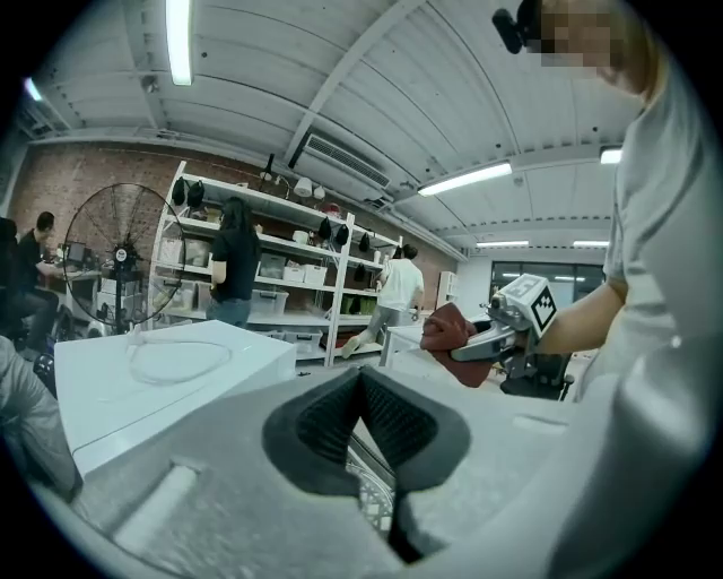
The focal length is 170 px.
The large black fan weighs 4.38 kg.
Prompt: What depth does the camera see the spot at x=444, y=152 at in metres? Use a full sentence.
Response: The depth at the spot at x=444, y=152 is 1.65 m.

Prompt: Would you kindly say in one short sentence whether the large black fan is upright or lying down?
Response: The large black fan is standing upright.

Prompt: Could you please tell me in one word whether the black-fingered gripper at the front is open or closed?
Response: Closed

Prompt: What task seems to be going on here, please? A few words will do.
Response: Handling a cloth with grippers

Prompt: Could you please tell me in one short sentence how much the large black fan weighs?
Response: The large black fan weighs 4.38 kg.

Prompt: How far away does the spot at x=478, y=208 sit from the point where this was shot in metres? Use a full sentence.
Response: Along the camera's viewing axis, the spot at x=478, y=208 is 2.69 m out.

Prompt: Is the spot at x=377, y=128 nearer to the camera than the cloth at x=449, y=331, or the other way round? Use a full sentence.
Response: Between the cloth at x=449, y=331 and the spot at x=377, y=128, the one that comes first in depth is the cloth at x=449, y=331.

